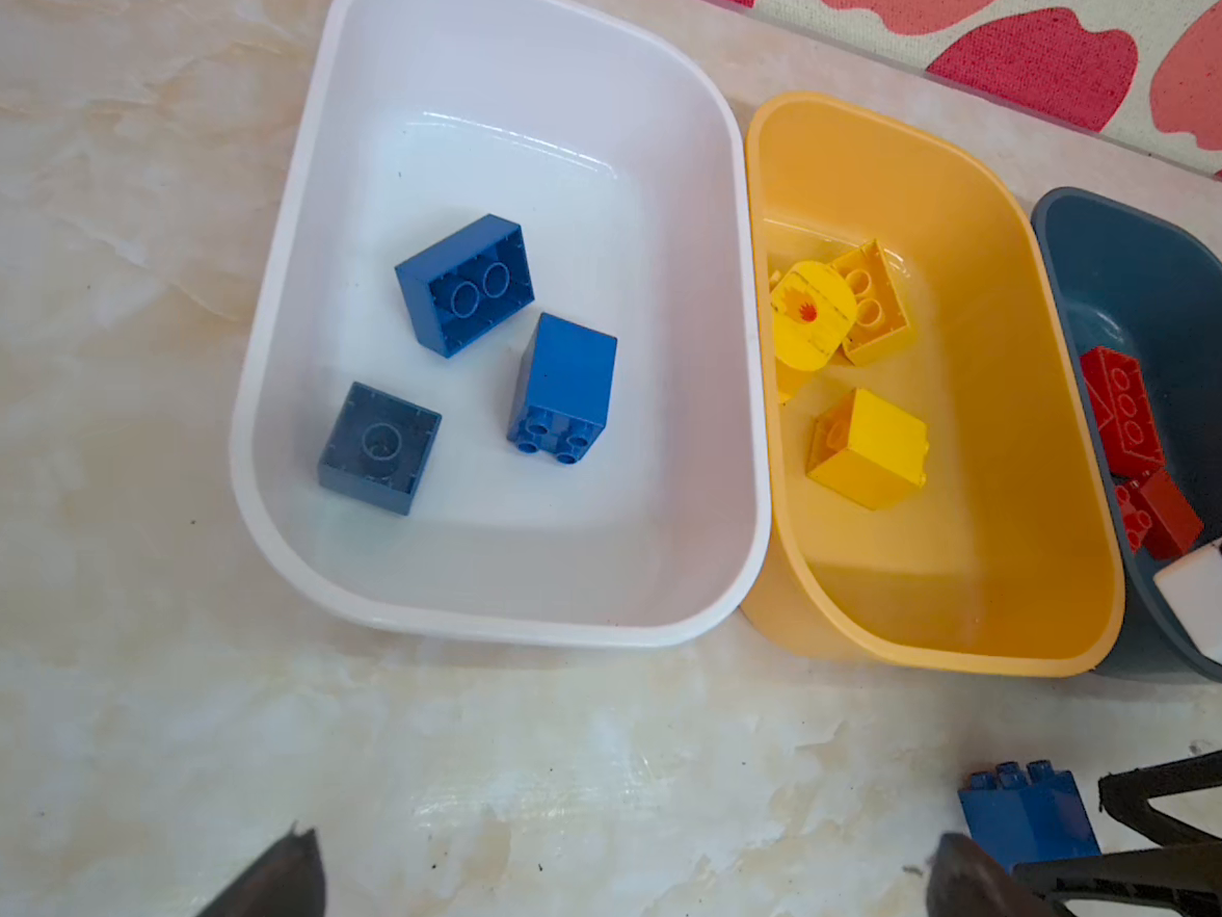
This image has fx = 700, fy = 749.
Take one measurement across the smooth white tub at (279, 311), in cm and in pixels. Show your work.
Real span ≈ 16.4 cm
Edges: (268, 261), (763, 374)
Span in pixels = √((763 - 268)² + (374 - 261)²) = 508 px
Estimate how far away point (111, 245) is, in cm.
25.5
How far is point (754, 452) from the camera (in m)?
0.241
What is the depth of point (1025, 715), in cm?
32.4
